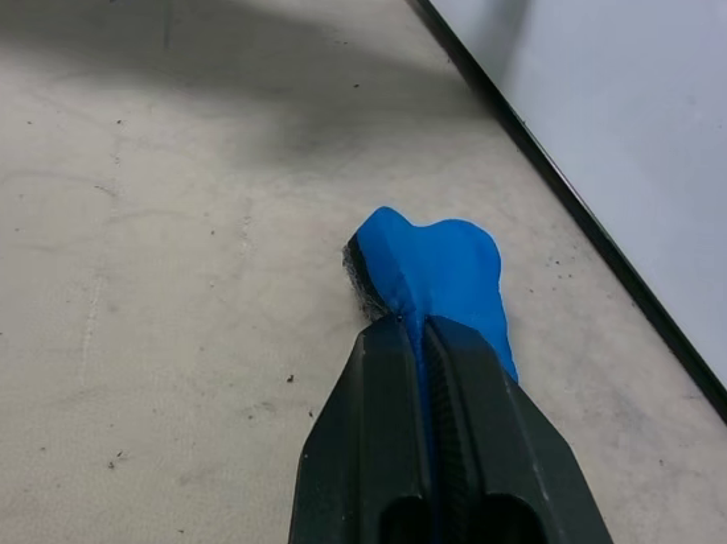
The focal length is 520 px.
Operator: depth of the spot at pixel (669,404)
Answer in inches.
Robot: 5.2
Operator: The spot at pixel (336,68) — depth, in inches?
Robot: 7.5
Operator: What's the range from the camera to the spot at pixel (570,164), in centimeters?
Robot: 16.7
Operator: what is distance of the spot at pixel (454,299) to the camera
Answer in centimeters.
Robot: 10.7
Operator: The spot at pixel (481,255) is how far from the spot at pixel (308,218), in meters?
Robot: 0.048
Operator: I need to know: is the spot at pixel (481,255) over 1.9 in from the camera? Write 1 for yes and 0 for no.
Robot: 1
